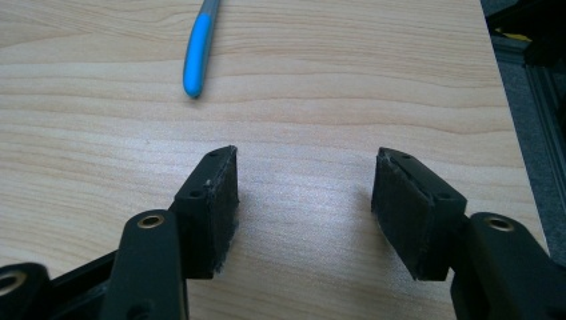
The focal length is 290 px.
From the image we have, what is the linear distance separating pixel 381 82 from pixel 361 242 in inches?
3.14

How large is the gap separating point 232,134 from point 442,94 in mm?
101

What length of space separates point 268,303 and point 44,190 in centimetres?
9.6

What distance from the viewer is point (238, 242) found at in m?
0.103

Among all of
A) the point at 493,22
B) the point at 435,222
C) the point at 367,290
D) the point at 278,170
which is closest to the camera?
the point at 435,222

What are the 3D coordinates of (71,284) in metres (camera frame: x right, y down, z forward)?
(-0.045, 0.027, 0.061)

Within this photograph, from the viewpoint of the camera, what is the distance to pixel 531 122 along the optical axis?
100.3cm

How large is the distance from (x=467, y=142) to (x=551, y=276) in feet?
0.284

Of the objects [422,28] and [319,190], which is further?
[422,28]

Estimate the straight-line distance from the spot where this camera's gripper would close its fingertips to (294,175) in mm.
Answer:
5

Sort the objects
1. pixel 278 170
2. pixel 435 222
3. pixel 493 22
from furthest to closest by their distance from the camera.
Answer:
pixel 493 22
pixel 278 170
pixel 435 222

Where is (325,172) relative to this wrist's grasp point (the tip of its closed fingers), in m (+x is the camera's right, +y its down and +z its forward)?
(0.008, -0.001, 0.005)

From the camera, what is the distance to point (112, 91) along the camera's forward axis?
136mm

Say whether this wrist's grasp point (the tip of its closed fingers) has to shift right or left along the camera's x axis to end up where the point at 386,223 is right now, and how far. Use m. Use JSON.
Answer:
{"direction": "right", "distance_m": 0.023}

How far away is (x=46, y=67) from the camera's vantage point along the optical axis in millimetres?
144

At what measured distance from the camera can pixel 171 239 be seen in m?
0.059

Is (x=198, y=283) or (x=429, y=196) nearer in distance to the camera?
(x=429, y=196)

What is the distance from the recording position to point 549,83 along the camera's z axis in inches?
40.57

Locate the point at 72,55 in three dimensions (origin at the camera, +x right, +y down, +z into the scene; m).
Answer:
(-0.108, -0.054, 0.148)

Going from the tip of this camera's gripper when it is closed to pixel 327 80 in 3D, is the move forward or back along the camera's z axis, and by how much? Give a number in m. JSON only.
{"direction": "forward", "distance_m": 0.029}

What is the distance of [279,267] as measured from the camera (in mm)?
99

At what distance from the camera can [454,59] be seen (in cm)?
15.0

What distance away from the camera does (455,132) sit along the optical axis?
0.127 meters

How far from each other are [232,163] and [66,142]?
3.29 inches

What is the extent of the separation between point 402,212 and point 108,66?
0.150 meters

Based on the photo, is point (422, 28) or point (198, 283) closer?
point (198, 283)

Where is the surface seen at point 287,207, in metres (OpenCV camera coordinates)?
(0.002, 0.018, 0.109)
